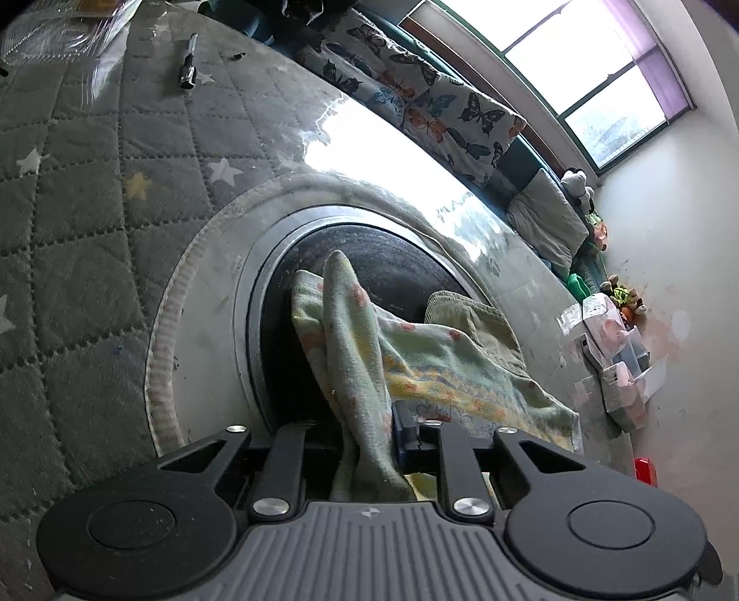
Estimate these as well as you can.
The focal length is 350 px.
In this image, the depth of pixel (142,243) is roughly 13.9 centimetres.
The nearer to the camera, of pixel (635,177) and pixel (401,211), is pixel (401,211).
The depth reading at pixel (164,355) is 12.7 centimetres.
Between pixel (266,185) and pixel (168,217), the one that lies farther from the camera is pixel (266,185).
